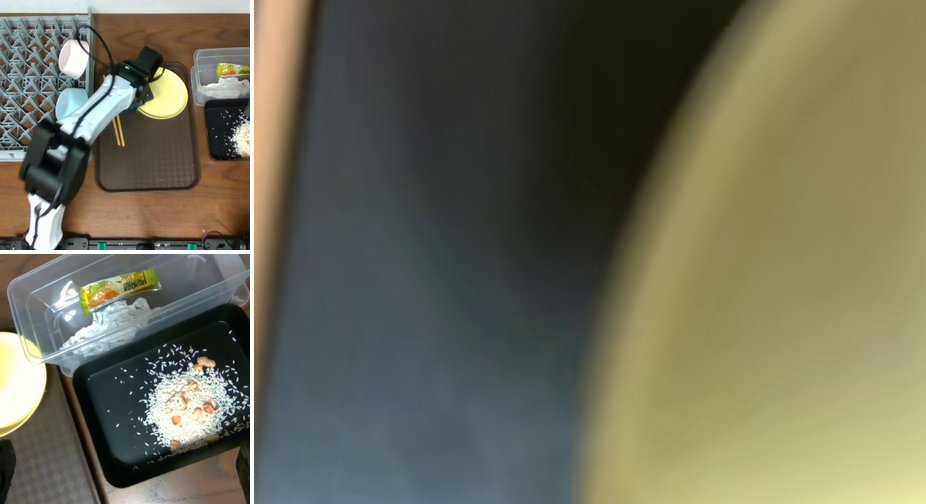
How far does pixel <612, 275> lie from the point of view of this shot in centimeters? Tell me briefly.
It's roughly 15.5 cm from the lens.
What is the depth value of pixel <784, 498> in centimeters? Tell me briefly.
Looks like 15.3 cm.
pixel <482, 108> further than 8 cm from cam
Yes
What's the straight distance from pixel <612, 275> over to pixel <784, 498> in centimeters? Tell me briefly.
About 4.1 cm, straight-line.
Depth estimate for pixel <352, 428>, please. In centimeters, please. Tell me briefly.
Close to 15.4 cm.
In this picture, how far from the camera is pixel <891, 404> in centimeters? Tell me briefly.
Approximately 15.6 cm.
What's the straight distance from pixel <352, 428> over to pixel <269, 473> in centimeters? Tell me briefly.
They're about 1.4 cm apart.
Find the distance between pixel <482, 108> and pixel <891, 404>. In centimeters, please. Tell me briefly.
~7.4 cm
